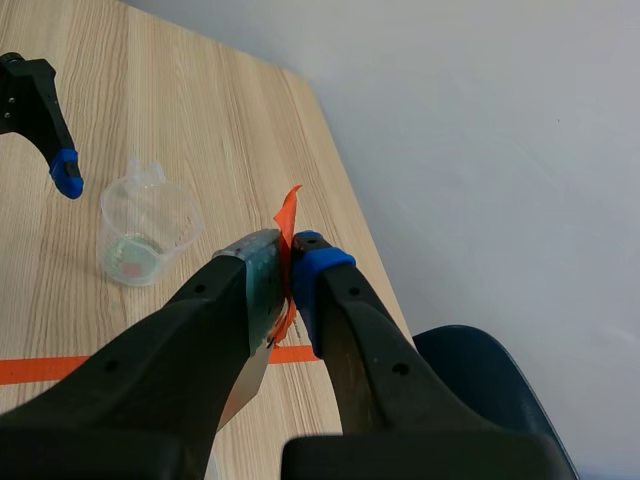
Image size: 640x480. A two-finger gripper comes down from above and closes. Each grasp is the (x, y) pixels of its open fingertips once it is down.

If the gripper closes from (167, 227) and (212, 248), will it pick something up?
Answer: Yes

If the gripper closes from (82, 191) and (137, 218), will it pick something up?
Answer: Yes

